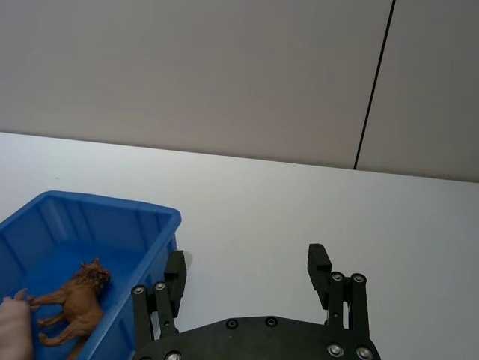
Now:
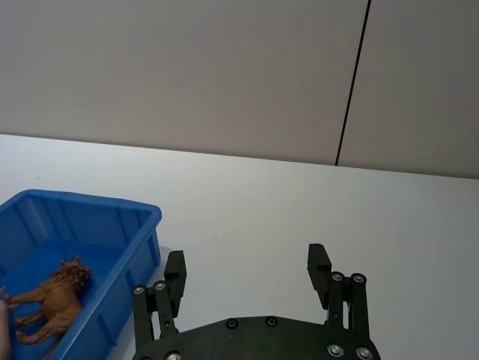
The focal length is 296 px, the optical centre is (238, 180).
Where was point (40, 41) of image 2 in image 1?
[60, 43]
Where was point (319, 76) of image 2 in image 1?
[340, 77]
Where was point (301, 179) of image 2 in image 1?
[320, 182]
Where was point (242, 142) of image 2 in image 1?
[258, 144]
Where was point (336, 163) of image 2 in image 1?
[354, 167]
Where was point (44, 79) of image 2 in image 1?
[63, 81]
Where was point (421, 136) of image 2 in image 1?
[445, 140]
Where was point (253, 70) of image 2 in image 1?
[271, 72]
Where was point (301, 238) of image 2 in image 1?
hidden
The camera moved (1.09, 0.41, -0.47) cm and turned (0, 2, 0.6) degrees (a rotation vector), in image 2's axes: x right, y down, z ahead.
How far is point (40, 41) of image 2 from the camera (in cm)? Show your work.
In image 1: (60, 43)
Lens distortion: small
Corrected for the turn = (60, 43) rotated by (0, -2, -0.6) degrees = (44, 42)
Parallax in x = 44 - 40 = 4 px, too small to triangulate
Estimated depth ≈ 52.1 cm
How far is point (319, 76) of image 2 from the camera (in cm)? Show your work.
In image 1: (340, 77)
Lens distortion: small
Corrected for the turn = (340, 77) rotated by (0, -2, -0.6) degrees = (328, 77)
Parallax in x = 328 - 319 = 9 px, too small to triangulate
Estimated depth ≈ 46.6 cm
